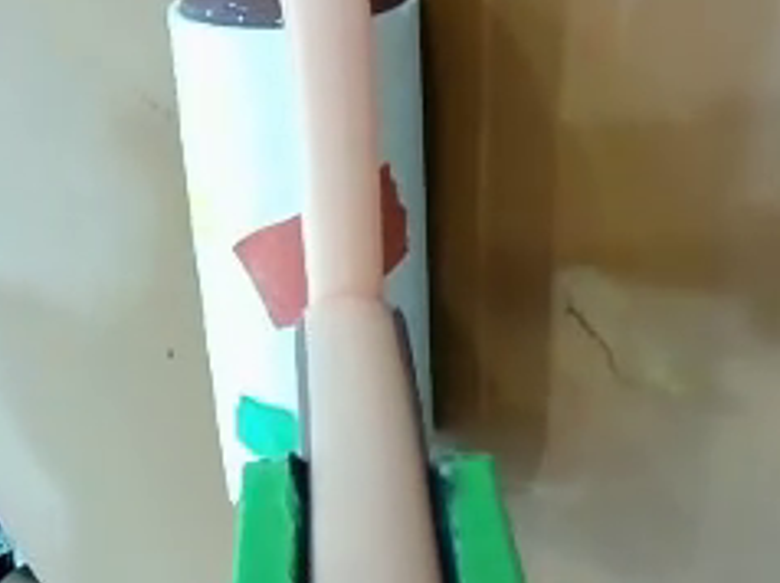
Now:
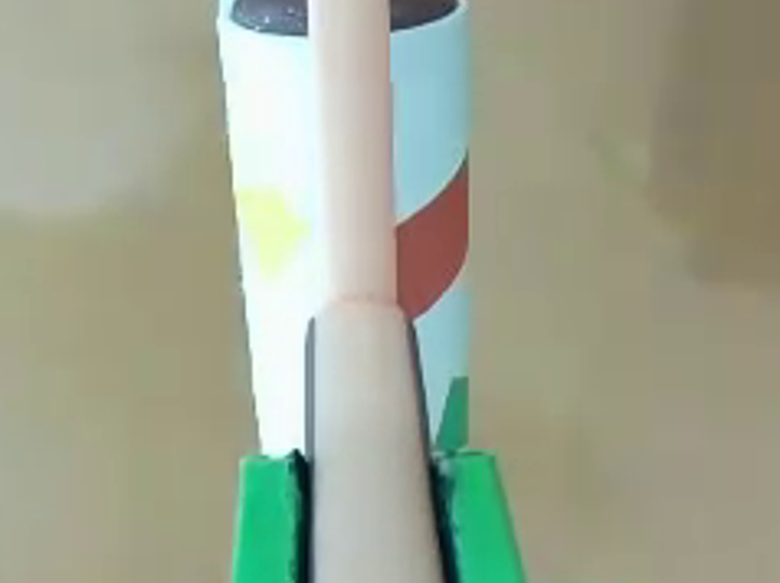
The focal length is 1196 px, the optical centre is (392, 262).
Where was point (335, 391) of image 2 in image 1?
moved
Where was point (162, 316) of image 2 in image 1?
[170, 429]
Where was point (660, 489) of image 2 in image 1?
out of view
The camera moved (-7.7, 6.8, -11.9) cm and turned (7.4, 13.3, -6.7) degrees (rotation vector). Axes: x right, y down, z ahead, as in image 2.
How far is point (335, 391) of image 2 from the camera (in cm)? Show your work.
Same point in image 1: it moved, so can't triangulate
Depth by eye ≈ 15.7 cm
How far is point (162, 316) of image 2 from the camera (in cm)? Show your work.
Same point in image 1: (170, 429)
Lens distortion: small
With the camera's turn undone = (170, 429) rotated by (-7.4, -13.3, 6.7) degrees = (-176, 563)
Disparity in x = -176 - 162 = -338 px
Pixels from centre = -176 - 392 = -568 px
Depth = (focal length · move right - pixels from centre · move ahead) / disparity = (1196 · (-7.7) - (-568) · (-11.9)) / (-338) = (-9209.2 - 6759.2) / (-338) = -15968.4 / (-338) = 47.2 cm
